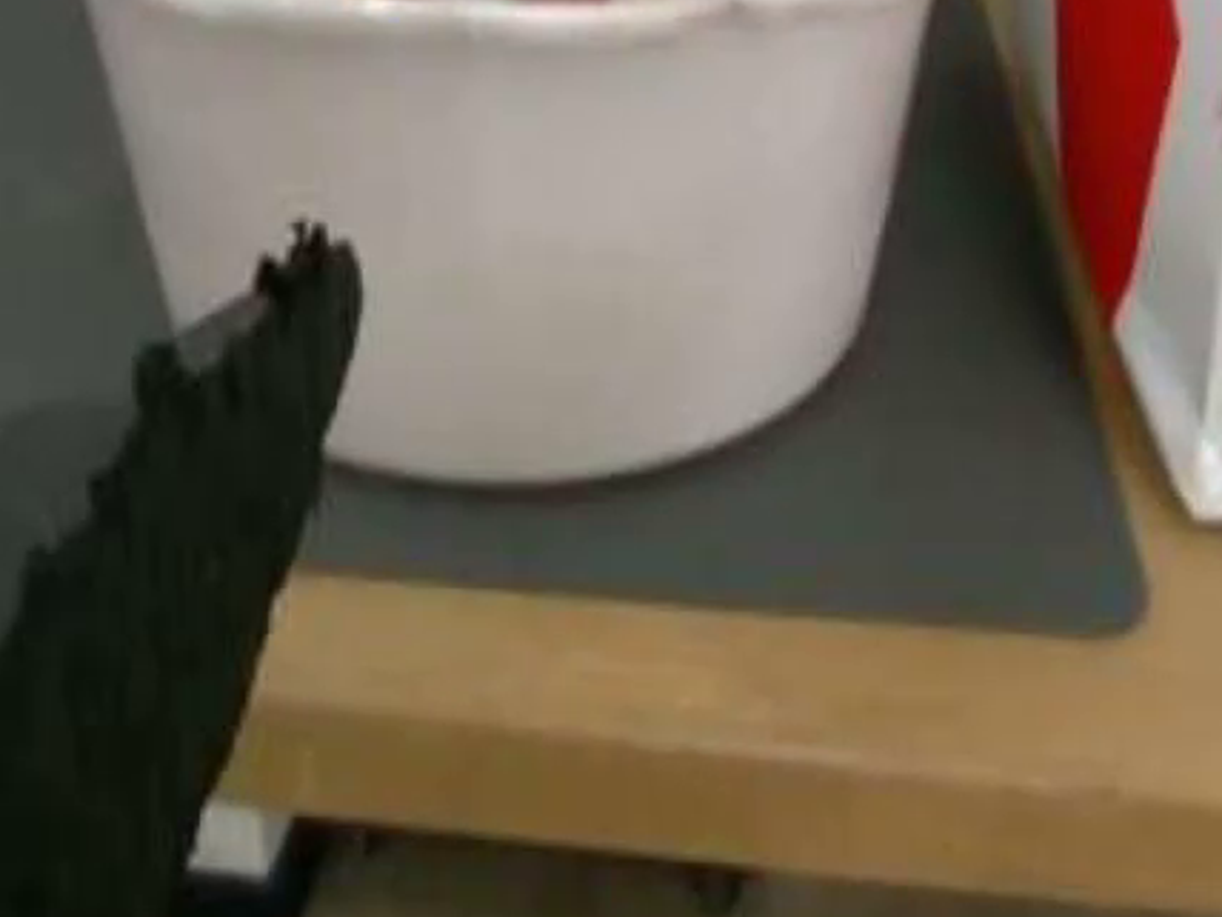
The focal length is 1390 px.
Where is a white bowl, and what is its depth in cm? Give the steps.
Position in the image: (612, 201)
Endpoints: (116, 108), (901, 126)
Apparent span = sqrt((901 - 116)^2 + (126 - 108)^2) = 785 px
Actual span ≈ 17.7 cm
Depth = focal length * actual span / apparent span = 1390 * 17.7 / 785 = 31.3 cm
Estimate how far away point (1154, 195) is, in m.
0.337
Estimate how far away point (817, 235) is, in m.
0.328
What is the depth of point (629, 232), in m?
0.294
